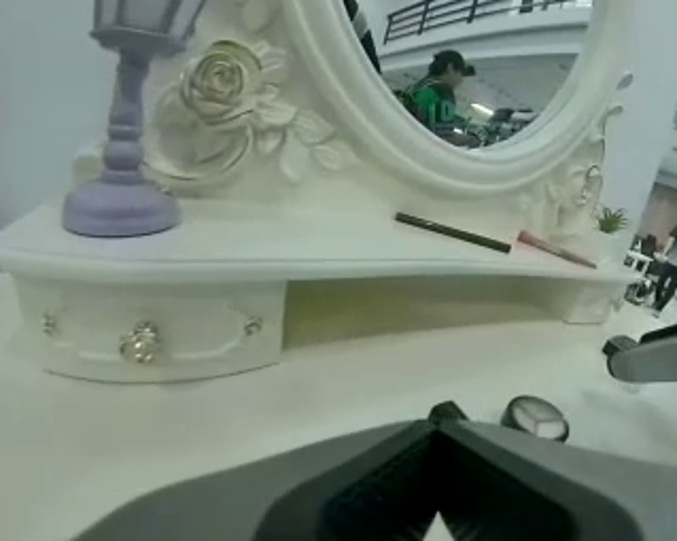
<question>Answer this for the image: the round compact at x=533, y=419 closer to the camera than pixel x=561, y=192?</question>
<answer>Yes</answer>
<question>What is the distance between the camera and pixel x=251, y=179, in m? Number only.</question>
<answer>0.287</answer>
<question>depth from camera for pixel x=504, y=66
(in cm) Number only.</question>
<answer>331.0</answer>
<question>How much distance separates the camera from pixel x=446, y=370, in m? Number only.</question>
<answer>0.259</answer>
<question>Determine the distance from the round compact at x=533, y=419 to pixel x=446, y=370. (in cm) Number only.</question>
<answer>8.7</answer>
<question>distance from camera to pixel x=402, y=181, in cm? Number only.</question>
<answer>33.2</answer>
